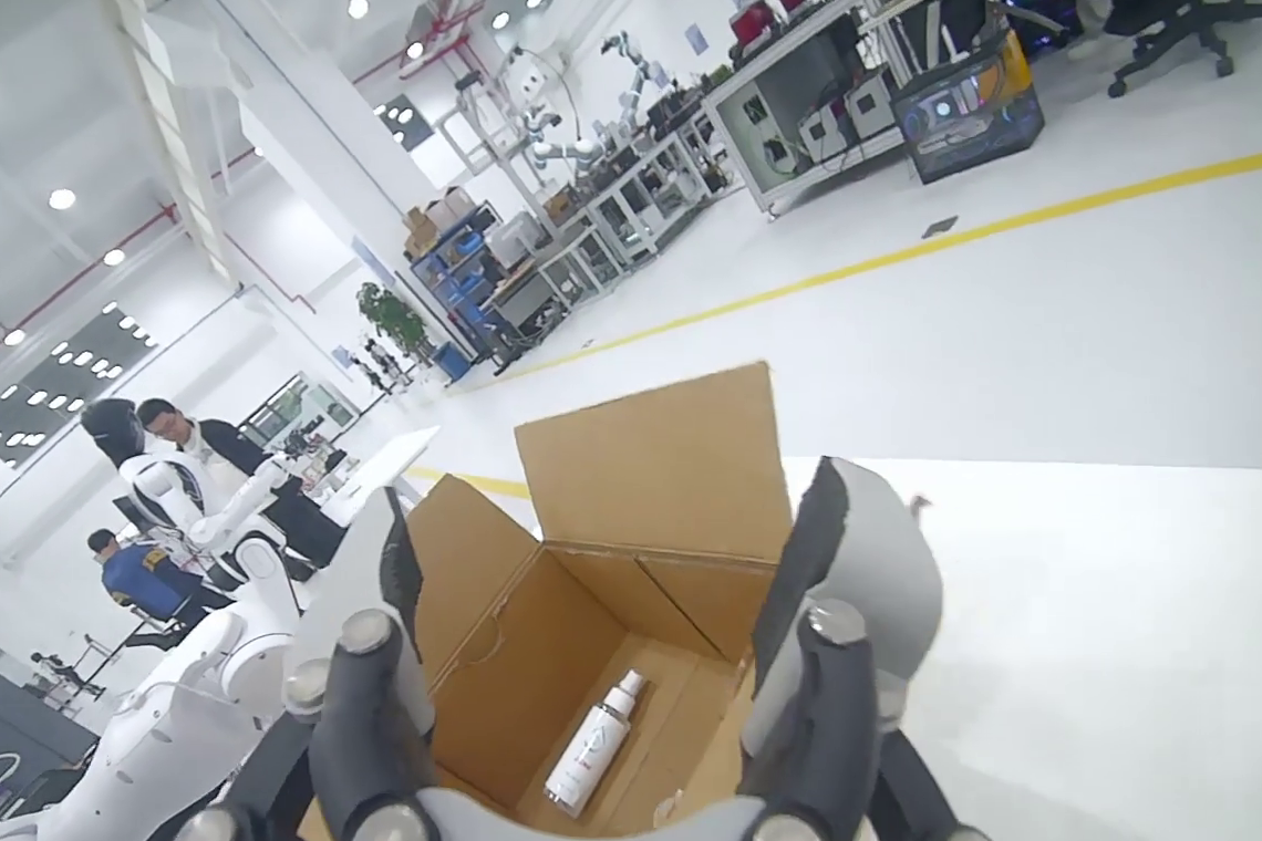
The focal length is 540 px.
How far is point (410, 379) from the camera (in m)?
7.197
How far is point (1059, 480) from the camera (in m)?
0.396
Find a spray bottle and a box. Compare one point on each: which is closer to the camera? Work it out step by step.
Spray bottle: pixel (596, 745), depth ~ 47.9 cm
Box: pixel (642, 459), depth ~ 36.9 cm
Comparison: 36.9 < 47.9
Closer: box
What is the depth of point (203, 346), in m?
6.668
